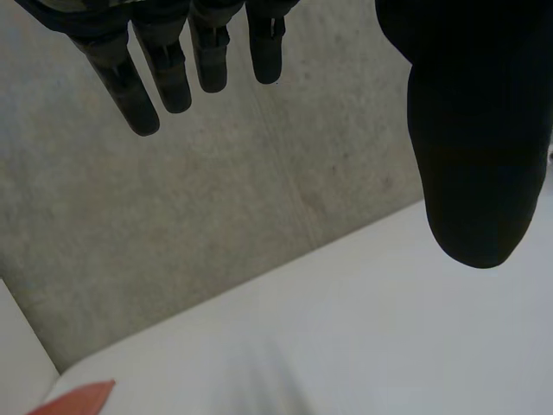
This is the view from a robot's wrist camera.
Point (38,316) lies at roughly sixty-four centimetres from the camera.
Along the camera's viewing axis, point (46,227) is sixty-two centimetres out.
The z-distance from the camera to point (309,301) is fifty-three centimetres.
The distance between the lens and point (152,368) is fifty-two centimetres.
In this image, the depth of point (222,282) is roughly seventy-two centimetres.
From the viewpoint of this photo, point (267,372) is forty-one centimetres away.
In camera coordinates, point (29,273) has a depth of sixty-three centimetres.
